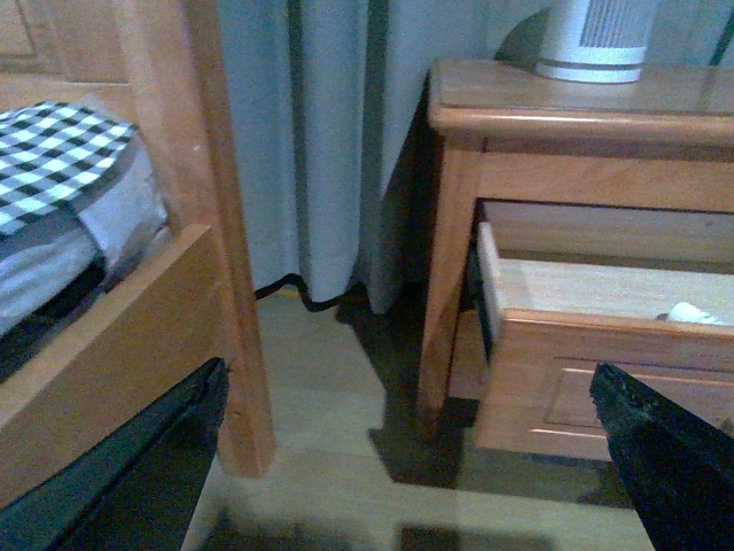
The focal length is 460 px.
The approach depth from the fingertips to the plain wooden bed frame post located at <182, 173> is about 315 mm.
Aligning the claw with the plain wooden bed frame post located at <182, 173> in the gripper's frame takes 169 mm left and 48 mm down.
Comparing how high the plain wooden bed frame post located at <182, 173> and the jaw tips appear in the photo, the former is higher.
